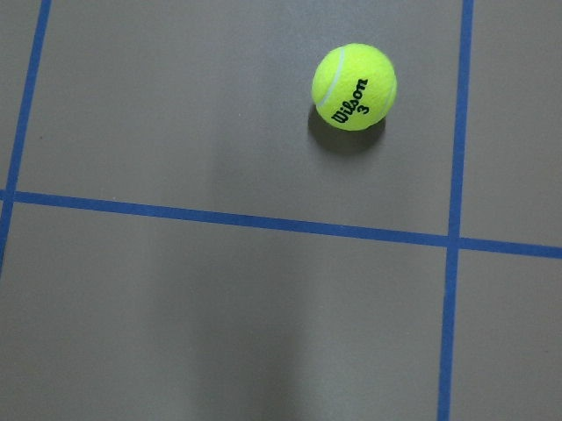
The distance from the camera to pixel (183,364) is 35.6 centimetres.
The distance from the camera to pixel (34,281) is 37.0 centimetres.
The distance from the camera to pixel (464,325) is 34.5 centimetres.
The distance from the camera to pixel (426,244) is 35.3 centimetres.
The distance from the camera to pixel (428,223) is 35.5 centimetres.
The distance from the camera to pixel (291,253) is 36.0 centimetres.
